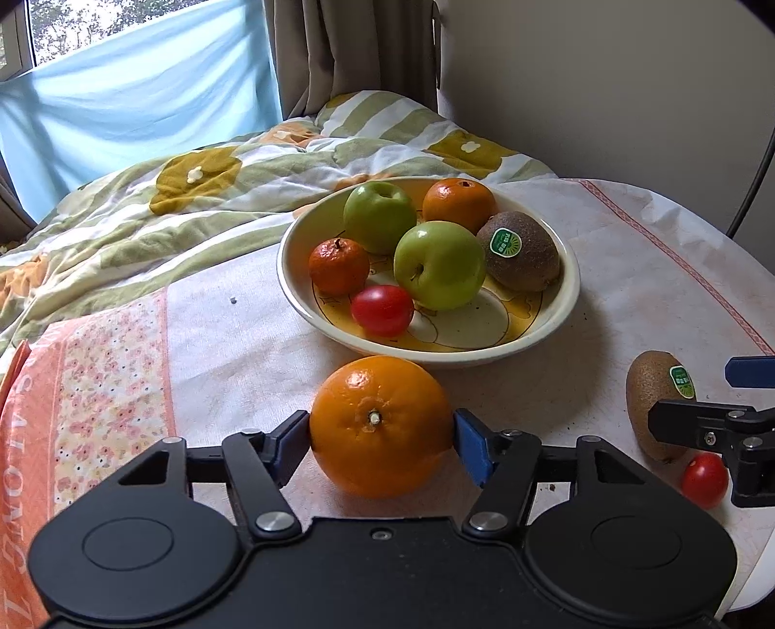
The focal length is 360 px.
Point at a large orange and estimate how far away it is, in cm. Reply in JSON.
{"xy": [380, 426], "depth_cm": 12.3}
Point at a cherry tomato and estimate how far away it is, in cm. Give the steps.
Pixel: (382, 309)
Edge pixels: (365, 289), (403, 332)
Apparent size = √((403 - 365)² + (332 - 289)²) = 57 px
Physical size ≈ 3.3 cm
Distance = focal length · physical size / apparent size = 360 · 3.3 / 57 = 20.8 cm
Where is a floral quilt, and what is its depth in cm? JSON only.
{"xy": [193, 193], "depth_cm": 71.6}
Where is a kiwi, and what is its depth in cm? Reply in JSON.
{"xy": [521, 252], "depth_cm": 20.8}
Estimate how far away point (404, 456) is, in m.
0.123
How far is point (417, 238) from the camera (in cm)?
19.4
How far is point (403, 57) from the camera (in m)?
1.057
